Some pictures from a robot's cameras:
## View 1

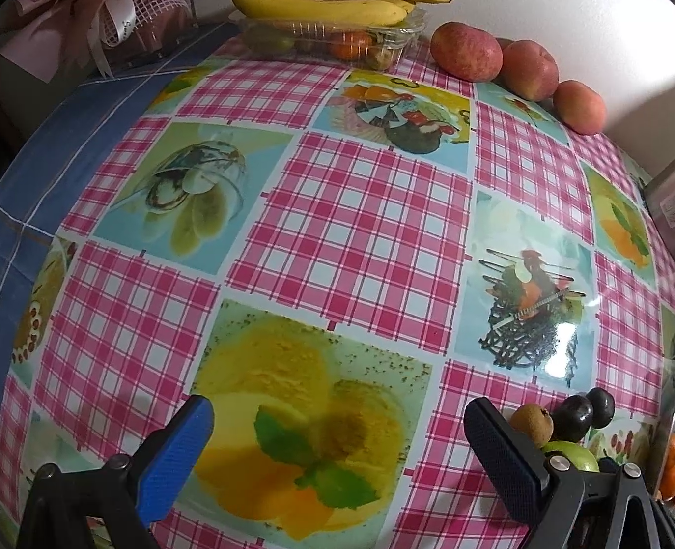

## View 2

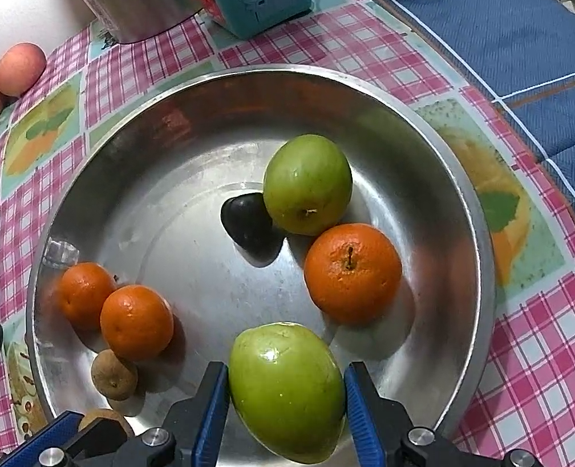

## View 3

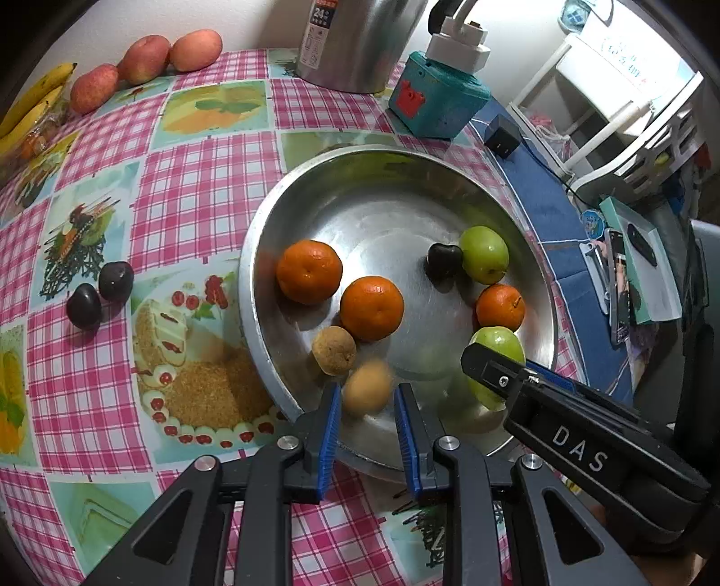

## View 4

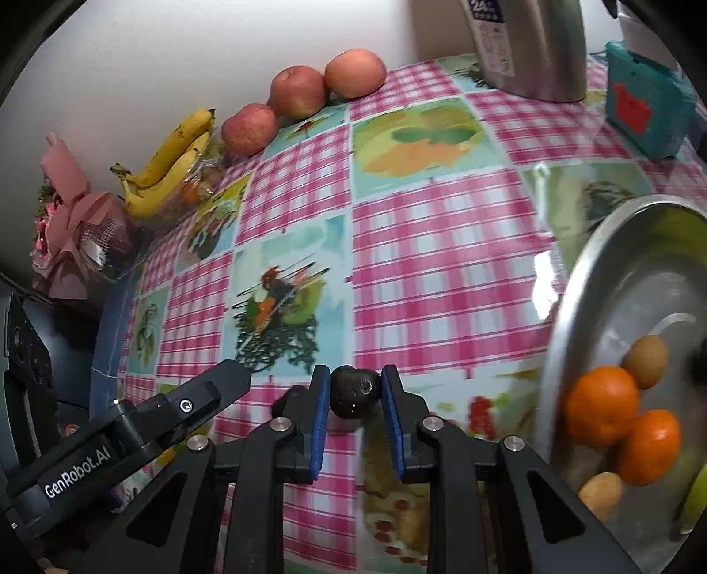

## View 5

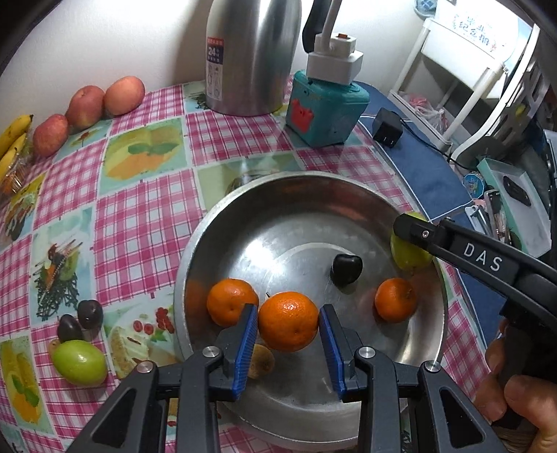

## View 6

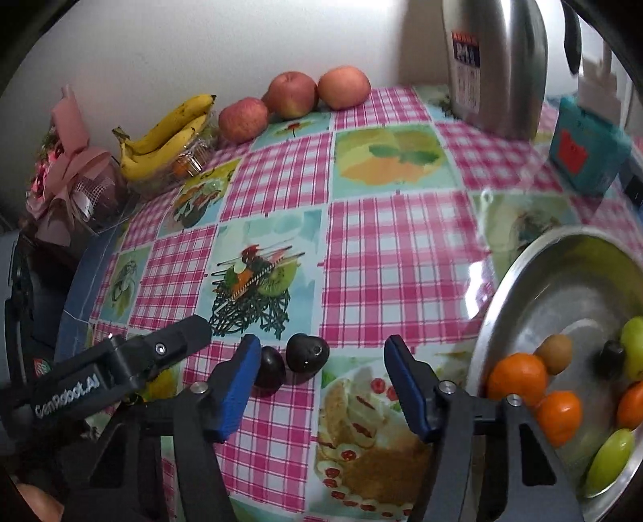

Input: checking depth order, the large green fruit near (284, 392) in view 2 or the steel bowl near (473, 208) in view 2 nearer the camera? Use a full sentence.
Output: Of the large green fruit near (284, 392) in view 2 and the steel bowl near (473, 208) in view 2, the lower depth value goes to the large green fruit.
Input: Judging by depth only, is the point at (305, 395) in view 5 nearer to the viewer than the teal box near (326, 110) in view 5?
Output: yep
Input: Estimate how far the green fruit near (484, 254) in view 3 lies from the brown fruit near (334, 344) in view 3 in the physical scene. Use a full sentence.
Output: A string stretched from the brown fruit near (334, 344) in view 3 to the green fruit near (484, 254) in view 3 would measure 120 mm.
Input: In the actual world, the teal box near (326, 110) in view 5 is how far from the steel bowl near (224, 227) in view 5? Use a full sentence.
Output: The actual distance between the teal box near (326, 110) in view 5 and the steel bowl near (224, 227) in view 5 is close to 166 mm.
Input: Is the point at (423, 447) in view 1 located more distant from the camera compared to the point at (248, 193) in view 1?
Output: nope
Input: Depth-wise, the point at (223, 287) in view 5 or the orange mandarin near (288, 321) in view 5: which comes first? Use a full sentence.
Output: Between the point at (223, 287) in view 5 and the orange mandarin near (288, 321) in view 5, the one more in the foreground is the orange mandarin near (288, 321) in view 5.
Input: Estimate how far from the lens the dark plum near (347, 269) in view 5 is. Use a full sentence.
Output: The z-distance from the camera to the dark plum near (347, 269) in view 5 is 174 mm.
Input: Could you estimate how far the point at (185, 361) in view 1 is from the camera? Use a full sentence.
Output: Measured from the camera, the point at (185, 361) in view 1 is 134 mm away.
